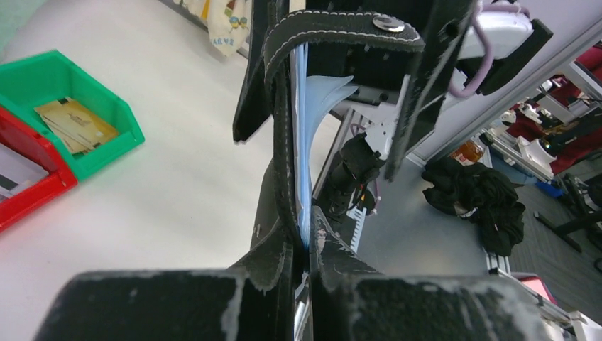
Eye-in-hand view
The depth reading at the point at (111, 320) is thirty-one millimetres.
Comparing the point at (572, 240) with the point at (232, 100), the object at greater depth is the point at (572, 240).
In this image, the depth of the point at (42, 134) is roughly three hundred ninety millimetres.
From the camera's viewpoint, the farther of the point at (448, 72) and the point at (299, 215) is the point at (448, 72).
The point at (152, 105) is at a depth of five hundred ninety-two millimetres.
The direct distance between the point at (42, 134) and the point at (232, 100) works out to three hundred seventy-four millimetres.
